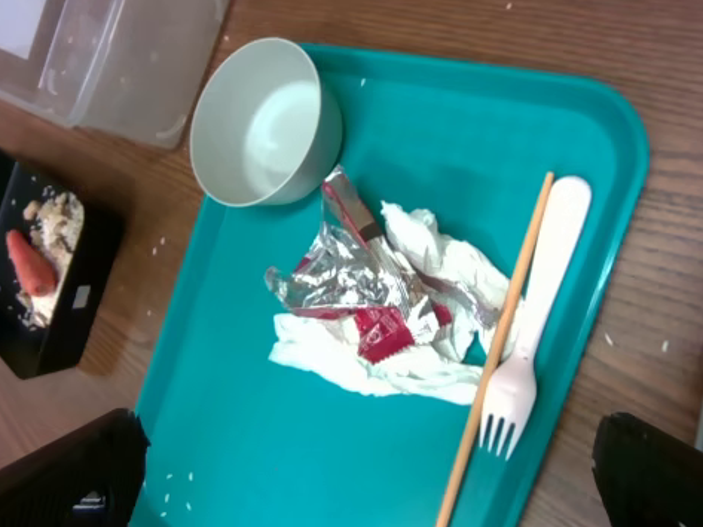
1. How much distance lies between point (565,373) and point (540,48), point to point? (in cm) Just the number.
19.0
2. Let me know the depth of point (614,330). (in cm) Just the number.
24.6
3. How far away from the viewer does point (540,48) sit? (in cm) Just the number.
28.2
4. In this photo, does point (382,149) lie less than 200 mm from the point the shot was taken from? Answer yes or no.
No
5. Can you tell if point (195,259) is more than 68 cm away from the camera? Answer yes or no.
No
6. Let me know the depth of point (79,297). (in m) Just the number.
0.466
